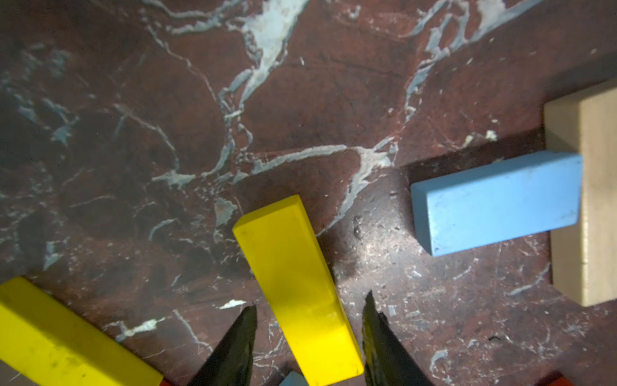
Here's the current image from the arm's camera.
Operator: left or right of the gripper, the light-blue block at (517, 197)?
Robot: Right.
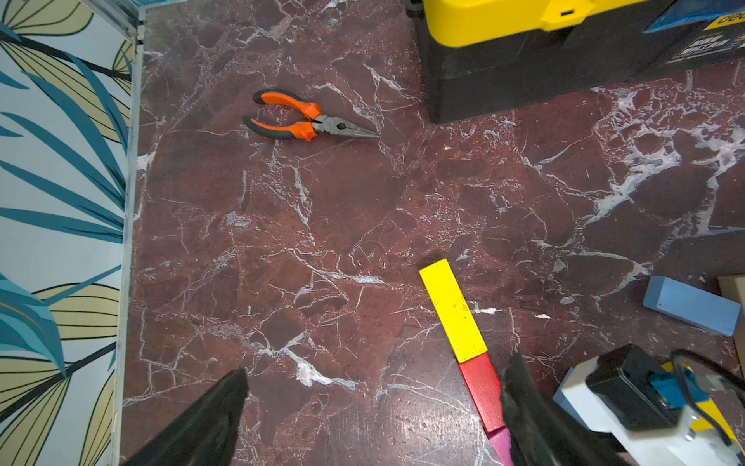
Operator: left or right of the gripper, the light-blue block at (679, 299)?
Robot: Right.
